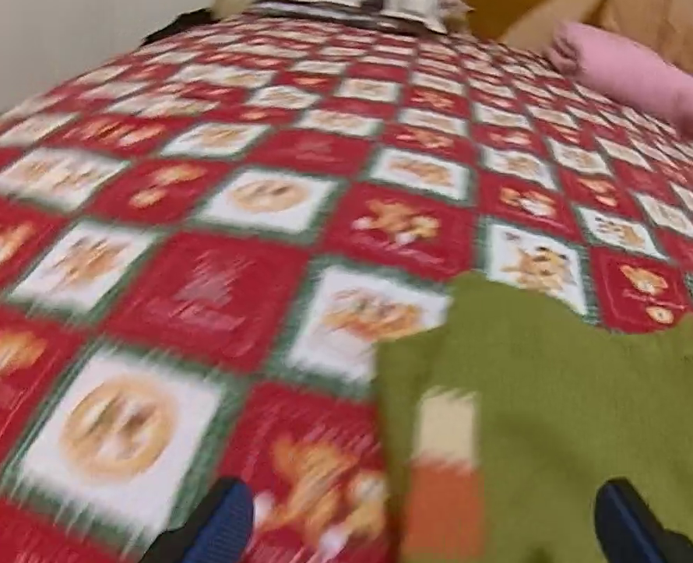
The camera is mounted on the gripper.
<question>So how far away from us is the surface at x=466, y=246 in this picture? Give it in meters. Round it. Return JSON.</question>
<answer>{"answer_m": 0.25}</answer>
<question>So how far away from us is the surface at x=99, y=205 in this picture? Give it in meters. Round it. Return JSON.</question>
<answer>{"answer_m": 0.26}</answer>
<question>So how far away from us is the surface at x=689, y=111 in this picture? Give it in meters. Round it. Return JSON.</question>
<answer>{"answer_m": 0.74}</answer>
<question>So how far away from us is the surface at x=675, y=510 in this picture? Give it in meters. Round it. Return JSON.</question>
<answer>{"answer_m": 0.12}</answer>
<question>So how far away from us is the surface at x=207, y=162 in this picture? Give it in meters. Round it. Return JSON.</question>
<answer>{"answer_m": 0.31}</answer>
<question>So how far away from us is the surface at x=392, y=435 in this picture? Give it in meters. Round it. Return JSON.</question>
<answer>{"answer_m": 0.15}</answer>
